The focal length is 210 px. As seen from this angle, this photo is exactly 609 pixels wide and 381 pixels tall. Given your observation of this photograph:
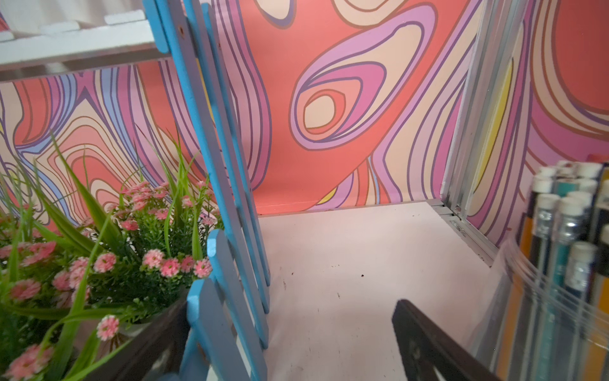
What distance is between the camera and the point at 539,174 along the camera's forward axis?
116 mm

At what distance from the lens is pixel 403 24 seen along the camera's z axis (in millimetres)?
340

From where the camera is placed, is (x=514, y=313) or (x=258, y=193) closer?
(x=514, y=313)

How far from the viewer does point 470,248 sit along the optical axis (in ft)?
1.026

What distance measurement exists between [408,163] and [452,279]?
0.219 m

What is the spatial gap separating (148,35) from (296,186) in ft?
1.196

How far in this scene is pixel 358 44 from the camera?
1.158 ft

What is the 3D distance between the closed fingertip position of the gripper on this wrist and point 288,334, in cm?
17.8

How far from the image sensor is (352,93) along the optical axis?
38.1 centimetres

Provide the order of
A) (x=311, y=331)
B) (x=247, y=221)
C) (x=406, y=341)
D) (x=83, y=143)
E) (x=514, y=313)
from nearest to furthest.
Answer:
1. (x=406, y=341)
2. (x=514, y=313)
3. (x=247, y=221)
4. (x=311, y=331)
5. (x=83, y=143)

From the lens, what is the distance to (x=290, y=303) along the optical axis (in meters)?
0.273

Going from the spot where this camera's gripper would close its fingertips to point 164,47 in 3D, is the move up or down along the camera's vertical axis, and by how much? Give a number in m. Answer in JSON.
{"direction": "up", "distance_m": 0.121}

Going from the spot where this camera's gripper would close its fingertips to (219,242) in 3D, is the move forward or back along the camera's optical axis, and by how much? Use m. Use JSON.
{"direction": "forward", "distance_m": 0.046}

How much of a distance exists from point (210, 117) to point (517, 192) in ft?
1.446

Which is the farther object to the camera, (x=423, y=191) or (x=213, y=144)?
(x=423, y=191)

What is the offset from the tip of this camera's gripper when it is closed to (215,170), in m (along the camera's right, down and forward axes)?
(-0.055, -0.064, 0.053)

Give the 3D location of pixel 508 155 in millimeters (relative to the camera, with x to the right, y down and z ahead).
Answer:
(339, -52, 335)

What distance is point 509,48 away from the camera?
0.317m

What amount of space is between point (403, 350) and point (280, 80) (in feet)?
1.262

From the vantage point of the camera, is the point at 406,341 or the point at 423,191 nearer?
the point at 406,341

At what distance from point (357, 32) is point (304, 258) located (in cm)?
35.0

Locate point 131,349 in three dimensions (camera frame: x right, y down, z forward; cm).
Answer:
(-5.1, 4.7, 6.7)

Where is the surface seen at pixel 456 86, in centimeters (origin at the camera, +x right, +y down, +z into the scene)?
(28.4, -16.9, 37.2)

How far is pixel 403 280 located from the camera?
28.1 centimetres

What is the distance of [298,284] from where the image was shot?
29.5 cm

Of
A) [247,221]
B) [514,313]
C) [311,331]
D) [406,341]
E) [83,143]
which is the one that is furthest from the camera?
[83,143]

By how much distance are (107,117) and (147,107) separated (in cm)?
8.8
